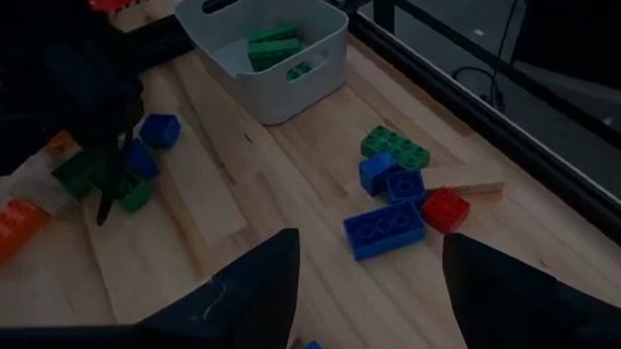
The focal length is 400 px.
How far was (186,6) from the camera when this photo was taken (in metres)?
0.499

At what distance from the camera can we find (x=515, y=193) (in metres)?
0.360

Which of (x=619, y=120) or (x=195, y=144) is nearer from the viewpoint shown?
(x=195, y=144)

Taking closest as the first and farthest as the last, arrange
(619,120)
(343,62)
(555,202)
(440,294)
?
(440,294) → (555,202) → (343,62) → (619,120)

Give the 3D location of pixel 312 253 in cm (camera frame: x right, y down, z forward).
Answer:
(0.3, 7.1, 35.4)

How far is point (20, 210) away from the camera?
16.00 inches

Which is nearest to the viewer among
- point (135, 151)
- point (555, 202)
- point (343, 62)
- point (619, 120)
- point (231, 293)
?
point (231, 293)

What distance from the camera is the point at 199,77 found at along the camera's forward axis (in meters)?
0.534

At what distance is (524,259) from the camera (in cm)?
32.1

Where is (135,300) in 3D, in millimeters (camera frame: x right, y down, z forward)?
(-151, 110, 351)

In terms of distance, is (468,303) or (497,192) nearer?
(468,303)

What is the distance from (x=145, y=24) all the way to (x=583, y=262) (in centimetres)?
62.1

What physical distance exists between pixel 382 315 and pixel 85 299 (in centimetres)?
26.0

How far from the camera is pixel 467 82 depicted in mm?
1685

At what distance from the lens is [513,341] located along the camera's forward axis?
7.0cm

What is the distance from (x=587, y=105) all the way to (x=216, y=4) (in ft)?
5.145

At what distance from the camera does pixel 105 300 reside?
35.5 cm

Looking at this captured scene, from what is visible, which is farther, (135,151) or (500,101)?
(500,101)

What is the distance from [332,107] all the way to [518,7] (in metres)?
1.470

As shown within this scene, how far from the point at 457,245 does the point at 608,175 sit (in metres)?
1.561

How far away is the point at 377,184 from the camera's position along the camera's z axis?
0.368 meters

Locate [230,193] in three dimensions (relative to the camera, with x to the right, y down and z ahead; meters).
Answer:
(-0.081, 0.020, 0.408)

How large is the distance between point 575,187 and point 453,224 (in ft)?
0.397
